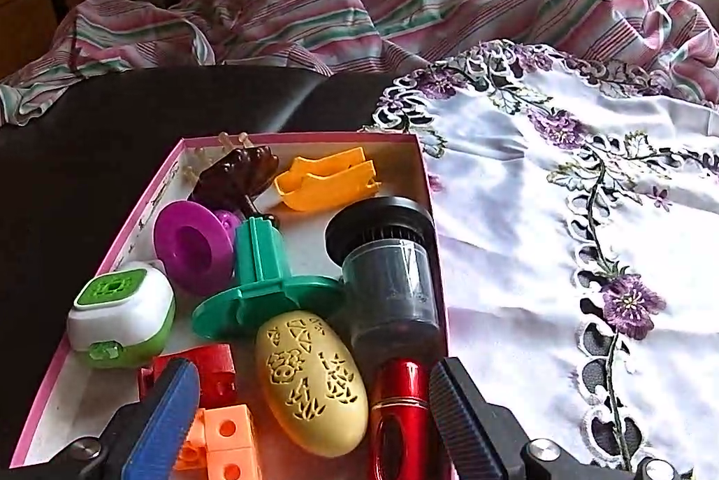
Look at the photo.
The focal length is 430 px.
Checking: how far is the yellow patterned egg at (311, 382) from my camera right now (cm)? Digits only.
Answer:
17.1
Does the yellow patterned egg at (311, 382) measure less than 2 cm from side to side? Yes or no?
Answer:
no
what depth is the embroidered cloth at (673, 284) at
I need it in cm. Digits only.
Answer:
22.5
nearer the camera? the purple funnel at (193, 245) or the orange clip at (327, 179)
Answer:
purple funnel
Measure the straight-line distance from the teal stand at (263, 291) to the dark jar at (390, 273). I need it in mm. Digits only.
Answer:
59
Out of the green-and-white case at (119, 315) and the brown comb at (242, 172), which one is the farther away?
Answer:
brown comb
